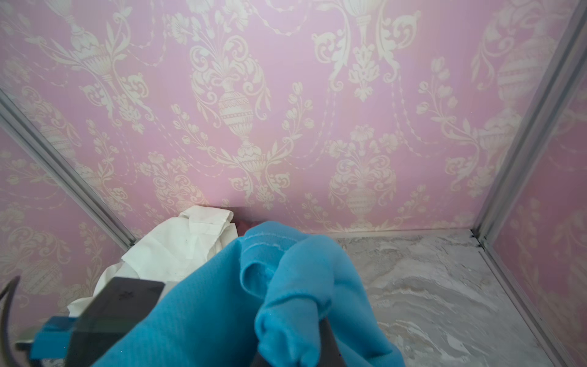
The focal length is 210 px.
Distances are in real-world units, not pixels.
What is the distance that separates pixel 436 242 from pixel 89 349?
675mm

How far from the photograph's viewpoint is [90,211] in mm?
701

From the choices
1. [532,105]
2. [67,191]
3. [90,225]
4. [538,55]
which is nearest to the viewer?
[538,55]

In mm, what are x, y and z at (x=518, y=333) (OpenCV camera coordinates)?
(425, 274, 391)

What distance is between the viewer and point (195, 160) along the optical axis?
569 mm

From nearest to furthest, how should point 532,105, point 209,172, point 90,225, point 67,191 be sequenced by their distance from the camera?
point 532,105, point 209,172, point 67,191, point 90,225

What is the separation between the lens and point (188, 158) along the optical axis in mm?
569

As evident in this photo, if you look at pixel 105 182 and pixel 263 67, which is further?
pixel 105 182

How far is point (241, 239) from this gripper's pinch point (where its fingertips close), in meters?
0.041

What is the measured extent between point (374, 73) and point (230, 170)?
16.15 inches

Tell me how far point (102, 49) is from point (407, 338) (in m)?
0.842

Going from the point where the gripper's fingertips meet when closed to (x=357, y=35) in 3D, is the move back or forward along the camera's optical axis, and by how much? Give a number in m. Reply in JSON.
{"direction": "forward", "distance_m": 0.273}

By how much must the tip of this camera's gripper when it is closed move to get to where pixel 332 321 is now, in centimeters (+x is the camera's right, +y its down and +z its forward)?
(1.9, 1.2, 0.2)

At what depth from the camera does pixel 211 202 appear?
65.4 cm

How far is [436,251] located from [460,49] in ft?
1.438

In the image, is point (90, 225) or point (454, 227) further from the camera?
point (90, 225)

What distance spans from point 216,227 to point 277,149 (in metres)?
0.241

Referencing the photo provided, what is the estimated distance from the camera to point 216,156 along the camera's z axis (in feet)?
1.815

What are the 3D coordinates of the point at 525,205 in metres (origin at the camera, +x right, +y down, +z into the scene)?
(0.516, 0.057, 0.460)

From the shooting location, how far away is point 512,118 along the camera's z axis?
416mm

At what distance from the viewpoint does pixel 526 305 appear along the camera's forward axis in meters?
0.447

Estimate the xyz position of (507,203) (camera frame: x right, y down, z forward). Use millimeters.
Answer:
(512, 56, 496)

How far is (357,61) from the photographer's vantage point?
0.390 m

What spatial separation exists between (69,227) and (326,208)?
80.8cm

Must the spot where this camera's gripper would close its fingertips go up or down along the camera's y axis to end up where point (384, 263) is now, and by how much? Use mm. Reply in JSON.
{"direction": "down", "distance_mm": 158}

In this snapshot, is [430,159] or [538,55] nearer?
[538,55]

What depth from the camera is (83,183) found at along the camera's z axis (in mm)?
668
